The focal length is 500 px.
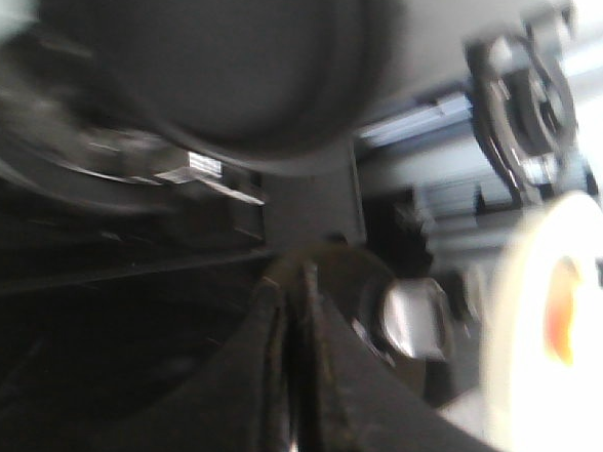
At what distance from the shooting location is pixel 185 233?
9.82 inches

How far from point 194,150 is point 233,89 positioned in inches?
1.63

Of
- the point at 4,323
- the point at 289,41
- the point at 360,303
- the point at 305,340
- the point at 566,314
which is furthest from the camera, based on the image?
the point at 360,303

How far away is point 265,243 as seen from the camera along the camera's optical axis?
28.3cm

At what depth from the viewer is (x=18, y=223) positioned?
0.202 meters

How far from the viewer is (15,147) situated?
0.640 feet

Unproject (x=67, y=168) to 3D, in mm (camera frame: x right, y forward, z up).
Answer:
(-96, 207, 24)

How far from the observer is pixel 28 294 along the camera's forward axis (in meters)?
0.201

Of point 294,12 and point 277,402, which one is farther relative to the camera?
point 294,12

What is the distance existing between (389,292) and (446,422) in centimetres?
25.4

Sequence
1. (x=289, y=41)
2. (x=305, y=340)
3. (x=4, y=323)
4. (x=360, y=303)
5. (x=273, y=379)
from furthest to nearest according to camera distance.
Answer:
(x=360, y=303)
(x=289, y=41)
(x=4, y=323)
(x=305, y=340)
(x=273, y=379)

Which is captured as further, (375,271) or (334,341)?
(375,271)

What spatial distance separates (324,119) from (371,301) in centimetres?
15.3

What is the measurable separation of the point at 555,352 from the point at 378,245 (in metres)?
0.123

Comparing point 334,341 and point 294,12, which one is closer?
point 334,341

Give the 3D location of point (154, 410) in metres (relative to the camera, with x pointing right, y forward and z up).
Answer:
(-0.019, 0.067, -0.024)

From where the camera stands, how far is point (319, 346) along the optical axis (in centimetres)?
9.0

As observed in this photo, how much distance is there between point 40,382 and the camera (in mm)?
199

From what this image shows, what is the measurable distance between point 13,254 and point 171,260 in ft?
0.220

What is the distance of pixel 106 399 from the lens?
0.213 m

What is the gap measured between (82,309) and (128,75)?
10.4cm

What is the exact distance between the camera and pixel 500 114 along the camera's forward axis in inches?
17.51

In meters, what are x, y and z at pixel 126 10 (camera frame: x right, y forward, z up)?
(-0.060, 0.170, 0.073)
